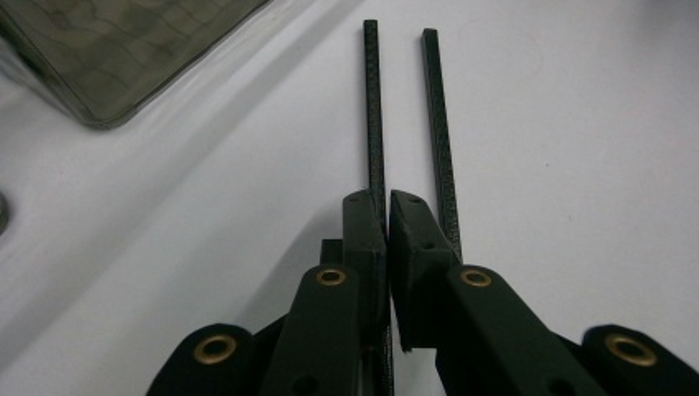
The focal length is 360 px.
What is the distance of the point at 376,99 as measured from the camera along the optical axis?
5.40 inches

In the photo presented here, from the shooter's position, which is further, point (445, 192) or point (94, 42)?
point (445, 192)

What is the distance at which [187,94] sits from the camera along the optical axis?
133 millimetres

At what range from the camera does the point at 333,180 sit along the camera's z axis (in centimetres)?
12.4

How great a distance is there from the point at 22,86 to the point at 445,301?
155 mm

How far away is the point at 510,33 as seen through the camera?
16.8 cm

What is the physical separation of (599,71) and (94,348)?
219mm

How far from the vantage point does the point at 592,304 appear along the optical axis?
114mm

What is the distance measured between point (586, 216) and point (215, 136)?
0.447ft

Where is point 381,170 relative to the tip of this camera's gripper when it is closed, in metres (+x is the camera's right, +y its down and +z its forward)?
(0.001, -0.017, 0.011)

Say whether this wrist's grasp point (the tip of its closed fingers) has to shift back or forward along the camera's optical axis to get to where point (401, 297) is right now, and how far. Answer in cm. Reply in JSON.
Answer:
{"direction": "back", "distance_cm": 3.3}

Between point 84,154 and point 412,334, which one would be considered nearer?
point 412,334

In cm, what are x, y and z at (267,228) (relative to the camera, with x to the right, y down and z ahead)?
(-2.6, 1.0, 11.4)

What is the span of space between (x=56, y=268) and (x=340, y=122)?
10.0 centimetres

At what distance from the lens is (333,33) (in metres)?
0.155

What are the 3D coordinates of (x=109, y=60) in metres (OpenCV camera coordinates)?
(-0.071, -0.041, 0.105)

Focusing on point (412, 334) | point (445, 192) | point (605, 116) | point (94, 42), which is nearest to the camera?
point (412, 334)

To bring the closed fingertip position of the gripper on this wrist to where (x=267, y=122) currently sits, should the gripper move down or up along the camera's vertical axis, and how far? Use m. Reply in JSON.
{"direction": "up", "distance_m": 0.035}

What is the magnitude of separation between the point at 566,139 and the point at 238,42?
14.0cm

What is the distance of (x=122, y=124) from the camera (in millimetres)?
123

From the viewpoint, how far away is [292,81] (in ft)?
0.464

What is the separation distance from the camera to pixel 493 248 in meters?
0.119

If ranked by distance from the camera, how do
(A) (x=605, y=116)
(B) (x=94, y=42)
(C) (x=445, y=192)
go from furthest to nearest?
(A) (x=605, y=116)
(C) (x=445, y=192)
(B) (x=94, y=42)

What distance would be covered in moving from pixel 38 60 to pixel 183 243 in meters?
0.060

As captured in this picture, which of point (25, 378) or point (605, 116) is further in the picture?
point (605, 116)

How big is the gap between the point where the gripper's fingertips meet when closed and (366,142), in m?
0.034

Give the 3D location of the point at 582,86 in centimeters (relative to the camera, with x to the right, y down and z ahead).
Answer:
(10.4, -5.0, 15.8)
